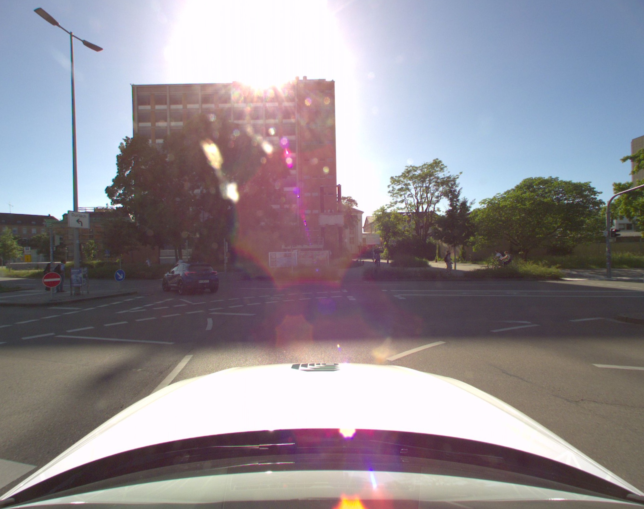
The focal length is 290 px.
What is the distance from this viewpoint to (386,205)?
2098 inches

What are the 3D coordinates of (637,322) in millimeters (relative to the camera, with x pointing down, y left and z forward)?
(1499, -7024, 6751)

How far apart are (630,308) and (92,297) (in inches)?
752

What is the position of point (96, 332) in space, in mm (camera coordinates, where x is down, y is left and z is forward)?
(1749, 5171, 6412)

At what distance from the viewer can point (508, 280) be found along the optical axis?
19.1m

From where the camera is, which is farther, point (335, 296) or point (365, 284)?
point (365, 284)

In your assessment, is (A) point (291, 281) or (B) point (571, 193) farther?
(B) point (571, 193)

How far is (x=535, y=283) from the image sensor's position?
16846 millimetres

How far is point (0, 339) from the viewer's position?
5.77 metres

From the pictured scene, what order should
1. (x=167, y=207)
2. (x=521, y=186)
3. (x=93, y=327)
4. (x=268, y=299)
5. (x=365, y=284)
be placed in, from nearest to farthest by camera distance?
(x=93, y=327)
(x=268, y=299)
(x=365, y=284)
(x=521, y=186)
(x=167, y=207)

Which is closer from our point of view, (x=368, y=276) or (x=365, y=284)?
(x=365, y=284)

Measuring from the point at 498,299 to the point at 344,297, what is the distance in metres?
5.60

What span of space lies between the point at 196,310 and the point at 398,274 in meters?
15.3

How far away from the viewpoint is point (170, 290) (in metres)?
15.1

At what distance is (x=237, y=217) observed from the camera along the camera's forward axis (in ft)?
116

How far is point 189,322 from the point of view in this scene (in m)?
7.29

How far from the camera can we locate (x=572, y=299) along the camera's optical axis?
1049 cm

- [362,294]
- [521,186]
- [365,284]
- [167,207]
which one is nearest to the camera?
[362,294]

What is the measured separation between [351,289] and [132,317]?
9917 mm

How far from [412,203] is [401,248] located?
8.45m

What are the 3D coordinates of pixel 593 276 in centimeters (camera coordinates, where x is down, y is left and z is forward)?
(142, -1804, 2004)

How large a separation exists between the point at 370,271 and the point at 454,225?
659 centimetres

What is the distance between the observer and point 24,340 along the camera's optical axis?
18.8ft
